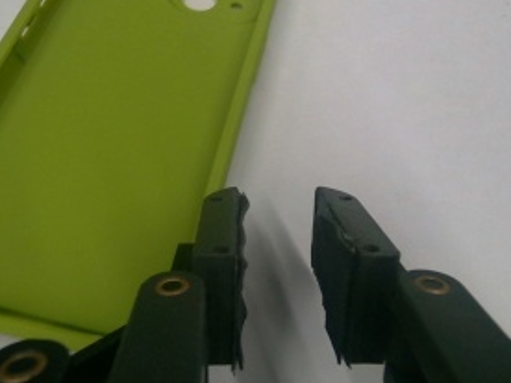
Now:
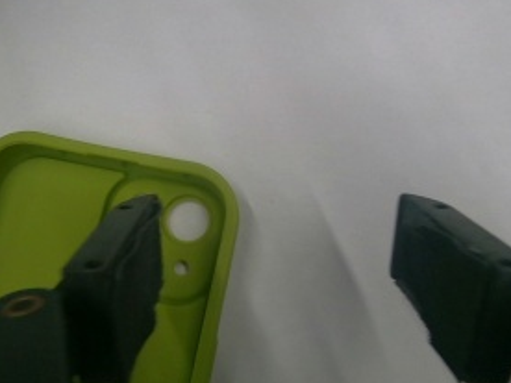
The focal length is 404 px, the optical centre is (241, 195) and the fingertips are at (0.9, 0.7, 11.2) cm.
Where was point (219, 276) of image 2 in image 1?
[263, 16]
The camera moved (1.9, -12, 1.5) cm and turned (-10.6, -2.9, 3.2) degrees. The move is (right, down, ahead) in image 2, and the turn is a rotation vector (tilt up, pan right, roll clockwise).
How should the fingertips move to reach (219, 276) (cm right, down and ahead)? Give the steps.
In image 1: (263, 16)
Lens distortion: small
Without the rotation = (263, 16) rotated by (10.6, 2.9, -3.2) degrees = (274, -85)
Shift in y = -85 - 276 = -361 px
Pixels from centre = -85 - 195 = -280 px
Depth = (focal length × move down - pixels from centre × move ahead) / shift = (404 × (-12) - (-280) × 1.5) / (-361) = (-4848 - (-420)) / (-361) = -4428 / (-361) = 12.3 cm
Right of the camera = (x - centre x) × depth / focal length = (219 - 241) × 12.3 / 404 = -0.7 cm
Down from the camera = (y - centre y) × depth / focal length = (276 - 195) × 12.3 / 404 = 2.5 cm
From the fingertips = (right, down, depth) - fingertips = (-0.7, 2.5, 12.3) - (0.9, 0.7, 11.2) = (-1.6, 1.8, 1.1) cm
Would the fingertips close on that exact spot? no
